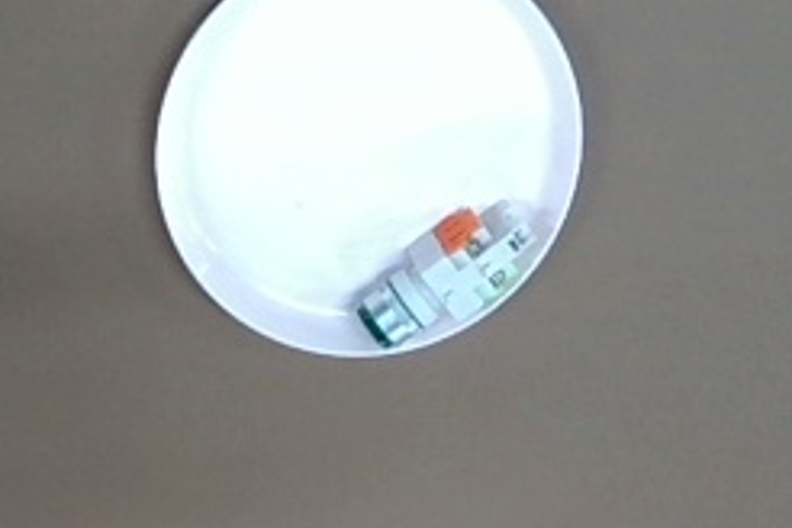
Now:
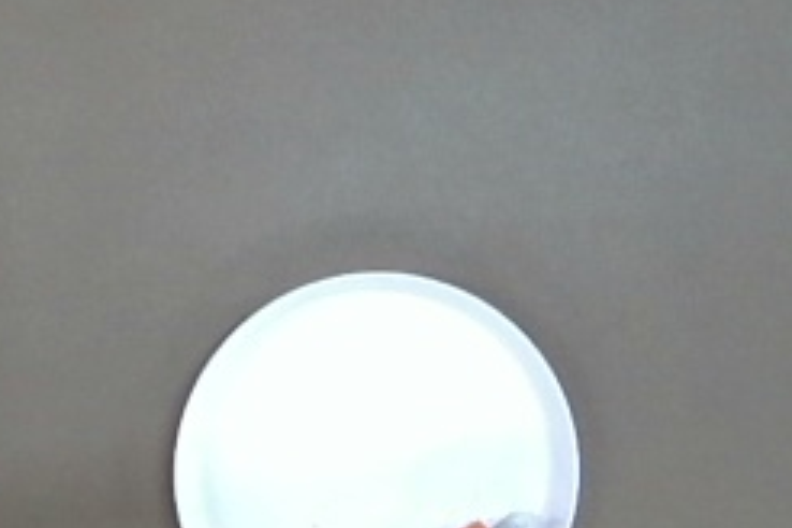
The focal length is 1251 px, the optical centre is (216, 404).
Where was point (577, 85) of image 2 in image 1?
out of view
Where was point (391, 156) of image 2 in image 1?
out of view
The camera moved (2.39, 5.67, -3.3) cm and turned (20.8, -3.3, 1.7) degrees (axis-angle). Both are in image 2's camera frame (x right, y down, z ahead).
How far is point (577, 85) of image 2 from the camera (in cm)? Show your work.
Match in image 1: out of view, so can't triangulate
Depth by eye ≈ 56.7 cm
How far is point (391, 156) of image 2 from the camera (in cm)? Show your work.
Match in image 1: out of view, so can't triangulate
Depth by eye ≈ 57.2 cm
